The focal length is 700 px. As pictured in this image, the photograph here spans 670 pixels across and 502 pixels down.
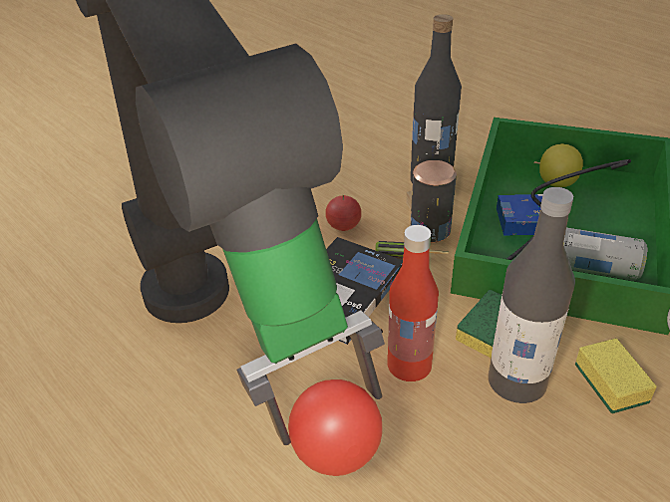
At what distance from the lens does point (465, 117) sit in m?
1.45

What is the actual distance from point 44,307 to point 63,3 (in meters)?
1.29

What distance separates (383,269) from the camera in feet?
3.53

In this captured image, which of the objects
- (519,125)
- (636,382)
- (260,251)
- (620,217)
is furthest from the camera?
(519,125)

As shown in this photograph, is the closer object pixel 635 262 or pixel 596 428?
pixel 596 428

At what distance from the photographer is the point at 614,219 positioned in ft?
3.87

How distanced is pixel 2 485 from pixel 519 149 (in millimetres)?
1002

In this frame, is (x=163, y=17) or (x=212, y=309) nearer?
(x=163, y=17)

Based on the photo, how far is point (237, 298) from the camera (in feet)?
3.50

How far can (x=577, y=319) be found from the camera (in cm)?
101.7

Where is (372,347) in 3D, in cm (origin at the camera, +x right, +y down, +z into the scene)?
(3.0, 7.7, 56.2)

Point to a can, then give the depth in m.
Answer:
(434, 197), 1.088 m

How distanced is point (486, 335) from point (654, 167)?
533 millimetres

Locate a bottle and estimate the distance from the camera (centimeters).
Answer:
[413, 310], 85.1 centimeters

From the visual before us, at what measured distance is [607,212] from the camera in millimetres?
1194

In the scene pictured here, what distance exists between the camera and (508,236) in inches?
45.45

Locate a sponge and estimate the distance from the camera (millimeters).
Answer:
(615, 376), 895 millimeters

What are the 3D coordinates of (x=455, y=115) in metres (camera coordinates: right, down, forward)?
(0.198, -0.225, 1.174)

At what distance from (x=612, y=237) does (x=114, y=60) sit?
29.01 inches

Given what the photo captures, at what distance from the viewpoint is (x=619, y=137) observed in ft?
4.08
